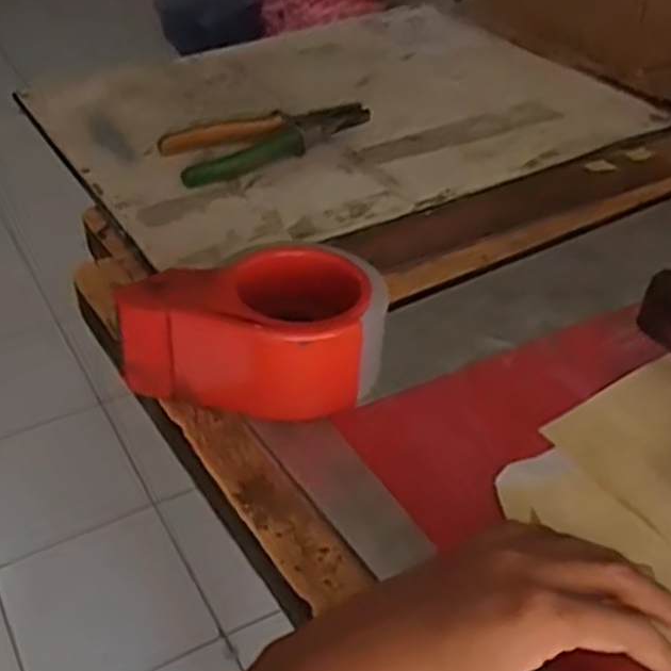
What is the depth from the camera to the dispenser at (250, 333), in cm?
47.1
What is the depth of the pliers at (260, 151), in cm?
68.5
